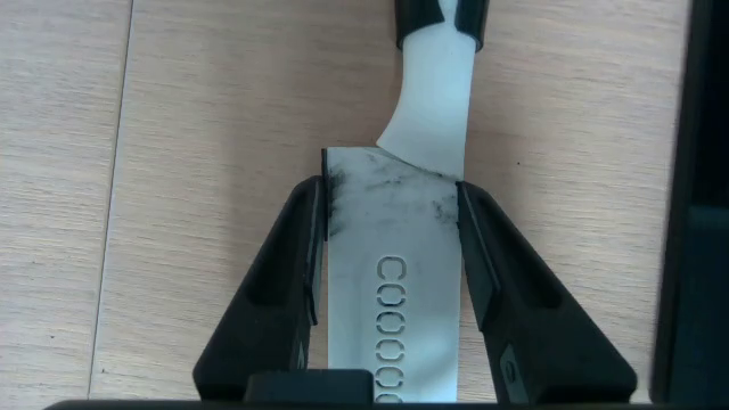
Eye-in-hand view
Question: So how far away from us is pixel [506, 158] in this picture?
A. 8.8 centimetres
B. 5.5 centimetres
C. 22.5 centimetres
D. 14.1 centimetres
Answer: D

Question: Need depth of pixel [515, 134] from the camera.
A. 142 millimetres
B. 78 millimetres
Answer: A

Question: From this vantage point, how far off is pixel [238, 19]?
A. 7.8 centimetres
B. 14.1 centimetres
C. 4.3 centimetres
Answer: B

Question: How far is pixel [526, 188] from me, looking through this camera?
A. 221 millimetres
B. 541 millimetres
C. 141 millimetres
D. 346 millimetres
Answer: C

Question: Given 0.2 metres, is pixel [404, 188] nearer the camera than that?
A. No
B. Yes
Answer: B

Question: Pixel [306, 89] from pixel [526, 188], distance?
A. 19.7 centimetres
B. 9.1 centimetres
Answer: B

